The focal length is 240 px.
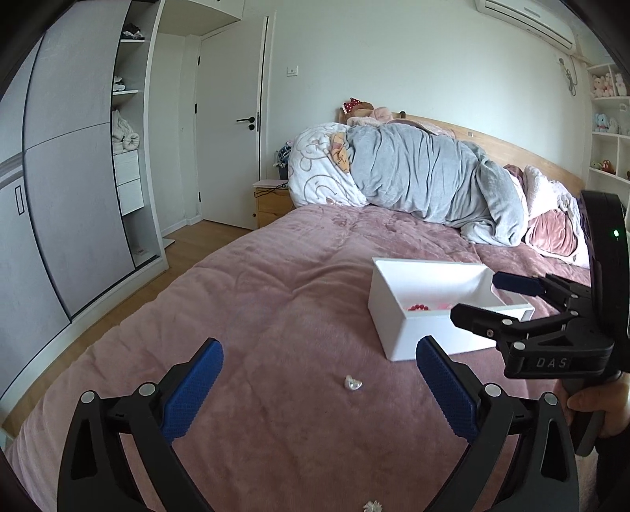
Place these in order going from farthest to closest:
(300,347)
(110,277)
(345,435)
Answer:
(110,277), (300,347), (345,435)

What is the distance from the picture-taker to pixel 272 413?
260mm

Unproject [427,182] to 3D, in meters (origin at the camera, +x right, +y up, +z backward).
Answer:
(0.462, 0.374, -0.889)

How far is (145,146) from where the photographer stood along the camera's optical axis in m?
1.064

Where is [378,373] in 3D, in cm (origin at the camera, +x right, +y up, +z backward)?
(8.9, -14.8, -32.4)

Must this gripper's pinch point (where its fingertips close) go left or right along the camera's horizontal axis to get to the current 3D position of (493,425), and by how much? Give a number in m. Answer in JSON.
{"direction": "right", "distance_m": 0.053}

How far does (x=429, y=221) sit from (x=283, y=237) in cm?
70.6

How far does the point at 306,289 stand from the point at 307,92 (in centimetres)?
163.2

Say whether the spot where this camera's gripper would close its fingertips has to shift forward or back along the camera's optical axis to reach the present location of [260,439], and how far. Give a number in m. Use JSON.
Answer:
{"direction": "forward", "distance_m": 0.093}

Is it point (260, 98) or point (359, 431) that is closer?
point (359, 431)

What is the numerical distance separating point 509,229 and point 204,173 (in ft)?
8.074

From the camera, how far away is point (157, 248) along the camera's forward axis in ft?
4.736

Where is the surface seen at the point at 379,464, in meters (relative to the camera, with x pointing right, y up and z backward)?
(0.071, -0.221, -0.205)

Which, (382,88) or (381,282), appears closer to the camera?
(381,282)

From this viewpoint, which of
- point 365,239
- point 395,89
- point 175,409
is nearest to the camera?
point 175,409

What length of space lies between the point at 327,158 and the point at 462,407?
98.6cm

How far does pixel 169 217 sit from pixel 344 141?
76.06 inches

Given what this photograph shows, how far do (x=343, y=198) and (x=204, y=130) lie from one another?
1777mm

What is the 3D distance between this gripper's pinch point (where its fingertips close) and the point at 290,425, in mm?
195

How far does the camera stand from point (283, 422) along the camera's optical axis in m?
0.253

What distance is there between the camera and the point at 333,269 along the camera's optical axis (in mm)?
549

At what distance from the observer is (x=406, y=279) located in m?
0.456

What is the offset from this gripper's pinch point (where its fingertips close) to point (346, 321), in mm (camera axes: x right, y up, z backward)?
(50, -50, -277)

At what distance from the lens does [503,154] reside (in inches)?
42.65

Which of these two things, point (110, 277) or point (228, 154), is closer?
point (110, 277)

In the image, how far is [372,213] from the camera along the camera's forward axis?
96.0cm

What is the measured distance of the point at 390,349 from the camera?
0.338 meters
